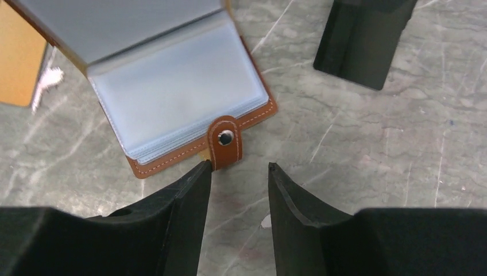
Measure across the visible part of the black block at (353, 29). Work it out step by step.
Actual span ~ 5.4 cm
Edges: (327, 21), (397, 45)
Span in pixels = sqrt((397 - 327)**2 + (45 - 21)**2) = 74 px
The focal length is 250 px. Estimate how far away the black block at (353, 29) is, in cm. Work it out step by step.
Distance from the camera = focal length * actual span / span in pixels = 250 * 5.4 / 74 = 18.2 cm
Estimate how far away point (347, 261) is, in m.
0.038
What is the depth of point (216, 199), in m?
0.168
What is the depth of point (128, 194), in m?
0.165
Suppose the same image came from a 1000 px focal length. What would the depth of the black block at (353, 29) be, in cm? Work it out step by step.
Distance from the camera = focal length * actual span / span in pixels = 1000 * 5.4 / 74 = 73.0 cm
